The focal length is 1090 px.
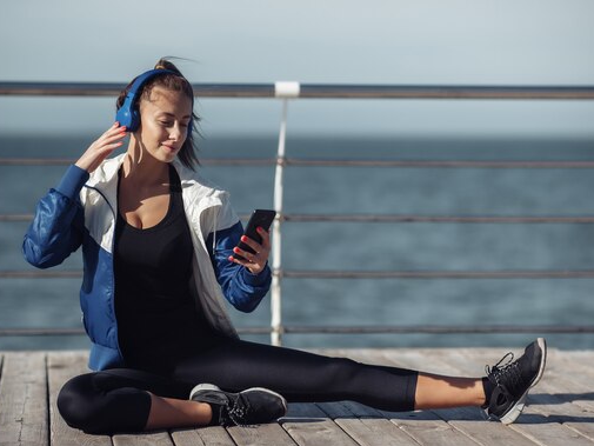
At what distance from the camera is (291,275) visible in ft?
15.4

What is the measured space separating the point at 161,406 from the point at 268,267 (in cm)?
56

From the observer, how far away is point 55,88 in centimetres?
444

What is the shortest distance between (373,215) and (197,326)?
1172 mm

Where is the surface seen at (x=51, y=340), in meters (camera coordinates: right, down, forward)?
(-5.66, 2.71, 24.92)

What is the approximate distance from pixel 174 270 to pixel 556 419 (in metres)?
1.40

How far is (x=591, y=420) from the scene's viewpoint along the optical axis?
371 cm

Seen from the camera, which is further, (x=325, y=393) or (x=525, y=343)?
(x=525, y=343)

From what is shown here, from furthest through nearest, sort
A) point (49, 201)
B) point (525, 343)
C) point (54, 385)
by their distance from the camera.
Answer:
point (525, 343)
point (54, 385)
point (49, 201)

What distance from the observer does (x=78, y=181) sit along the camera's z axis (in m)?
3.36

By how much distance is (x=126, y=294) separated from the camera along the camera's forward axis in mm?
3502

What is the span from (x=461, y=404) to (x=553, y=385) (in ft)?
2.75

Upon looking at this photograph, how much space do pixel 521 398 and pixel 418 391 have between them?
13.3 inches

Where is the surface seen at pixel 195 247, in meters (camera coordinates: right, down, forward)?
(-0.33, 0.08, 3.57)

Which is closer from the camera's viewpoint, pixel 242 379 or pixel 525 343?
pixel 242 379

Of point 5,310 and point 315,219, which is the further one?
point 5,310

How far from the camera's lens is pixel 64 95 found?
14.7 ft

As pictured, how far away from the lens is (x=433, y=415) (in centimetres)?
373

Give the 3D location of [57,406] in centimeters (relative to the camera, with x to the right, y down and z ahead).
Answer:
(-82, 63, 369)

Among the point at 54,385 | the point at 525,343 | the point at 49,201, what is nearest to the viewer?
the point at 49,201

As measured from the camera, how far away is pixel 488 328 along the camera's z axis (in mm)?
4736

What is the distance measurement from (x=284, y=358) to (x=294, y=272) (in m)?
1.03

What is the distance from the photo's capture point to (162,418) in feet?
11.2
